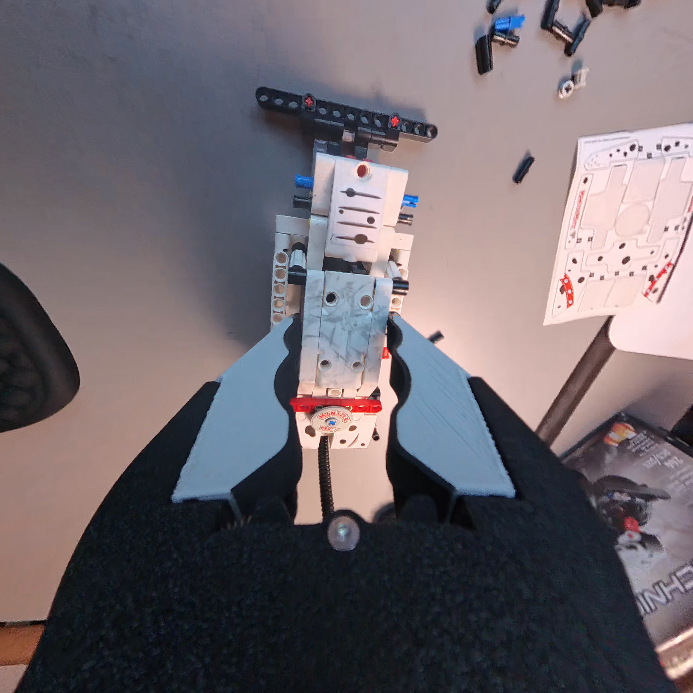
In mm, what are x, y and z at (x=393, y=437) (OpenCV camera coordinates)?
(12, 23, 74)

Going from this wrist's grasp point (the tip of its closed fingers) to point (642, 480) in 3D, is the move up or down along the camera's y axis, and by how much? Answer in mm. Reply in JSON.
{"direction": "down", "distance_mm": 137}

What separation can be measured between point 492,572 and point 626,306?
0.31m

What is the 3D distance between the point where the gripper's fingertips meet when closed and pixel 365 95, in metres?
0.13

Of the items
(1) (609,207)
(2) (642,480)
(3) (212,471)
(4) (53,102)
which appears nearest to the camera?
(3) (212,471)

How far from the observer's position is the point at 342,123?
16.1 cm

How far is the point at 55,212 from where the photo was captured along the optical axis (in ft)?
0.56

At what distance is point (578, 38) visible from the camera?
0.17m

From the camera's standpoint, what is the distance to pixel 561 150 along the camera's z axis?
0.20 metres

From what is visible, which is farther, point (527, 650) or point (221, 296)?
point (221, 296)

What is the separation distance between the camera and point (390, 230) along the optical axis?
0.14m

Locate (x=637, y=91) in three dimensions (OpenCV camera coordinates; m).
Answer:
(0.187, -0.164, 0.187)

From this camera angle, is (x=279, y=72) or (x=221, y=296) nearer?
(x=279, y=72)

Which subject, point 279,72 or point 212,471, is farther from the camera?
point 279,72

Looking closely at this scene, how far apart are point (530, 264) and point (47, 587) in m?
0.55

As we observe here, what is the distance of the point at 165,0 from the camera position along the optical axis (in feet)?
0.47

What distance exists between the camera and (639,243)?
0.23 meters

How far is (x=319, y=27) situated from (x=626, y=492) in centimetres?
42.7

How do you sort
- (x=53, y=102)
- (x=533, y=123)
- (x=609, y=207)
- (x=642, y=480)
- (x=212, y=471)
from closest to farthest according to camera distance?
(x=212, y=471), (x=53, y=102), (x=533, y=123), (x=609, y=207), (x=642, y=480)

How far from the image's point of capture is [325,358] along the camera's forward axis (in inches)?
5.52

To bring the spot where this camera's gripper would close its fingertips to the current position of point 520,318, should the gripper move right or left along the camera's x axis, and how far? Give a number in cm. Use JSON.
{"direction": "right", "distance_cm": 14.7}

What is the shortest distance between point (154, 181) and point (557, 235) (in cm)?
27.8

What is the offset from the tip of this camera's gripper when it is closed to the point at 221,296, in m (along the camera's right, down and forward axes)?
(-0.088, -0.021, 0.052)

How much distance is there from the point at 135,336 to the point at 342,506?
0.25 m

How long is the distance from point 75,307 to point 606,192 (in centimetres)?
37.5

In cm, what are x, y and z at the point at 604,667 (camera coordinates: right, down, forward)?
(3.4, 4.2, 3.8)

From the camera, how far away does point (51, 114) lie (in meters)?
0.15
